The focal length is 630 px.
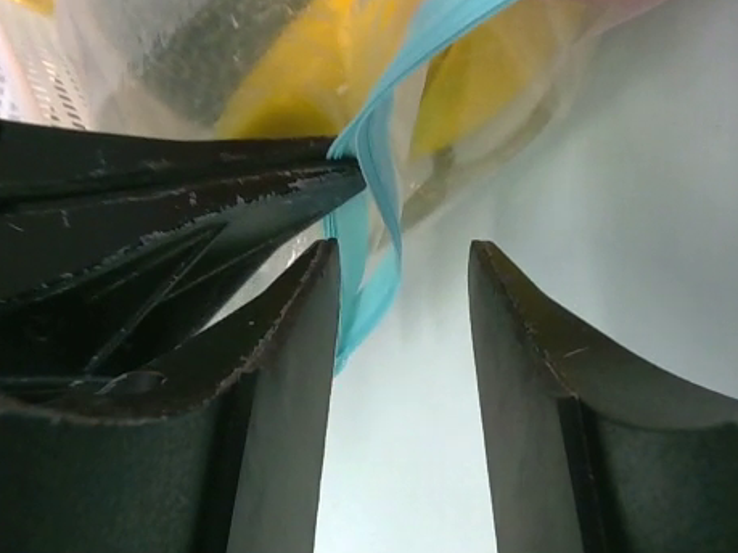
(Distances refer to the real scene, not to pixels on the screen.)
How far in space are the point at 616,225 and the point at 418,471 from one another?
0.12 m

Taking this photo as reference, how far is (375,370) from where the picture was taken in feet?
0.90

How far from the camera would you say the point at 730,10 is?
0.17 meters

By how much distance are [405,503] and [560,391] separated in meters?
0.20

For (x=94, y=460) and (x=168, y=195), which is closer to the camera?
(x=94, y=460)

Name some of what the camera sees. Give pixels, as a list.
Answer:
- blue strip (383,283)

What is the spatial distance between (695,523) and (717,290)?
149 millimetres

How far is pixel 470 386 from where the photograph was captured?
0.23m

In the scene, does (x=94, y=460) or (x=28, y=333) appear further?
(x=28, y=333)

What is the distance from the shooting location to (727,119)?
0.17 meters

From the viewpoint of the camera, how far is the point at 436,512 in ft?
0.80

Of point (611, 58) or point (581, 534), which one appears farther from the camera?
point (611, 58)

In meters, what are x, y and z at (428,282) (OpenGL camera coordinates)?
(0.025, -0.001, -0.252)

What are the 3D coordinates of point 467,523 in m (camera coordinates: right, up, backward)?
(0.037, -0.089, -0.233)

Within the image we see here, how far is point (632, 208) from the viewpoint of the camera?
189 mm

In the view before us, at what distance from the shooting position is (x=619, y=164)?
193mm

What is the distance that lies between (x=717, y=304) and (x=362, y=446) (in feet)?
0.52

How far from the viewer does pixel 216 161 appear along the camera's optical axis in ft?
0.50
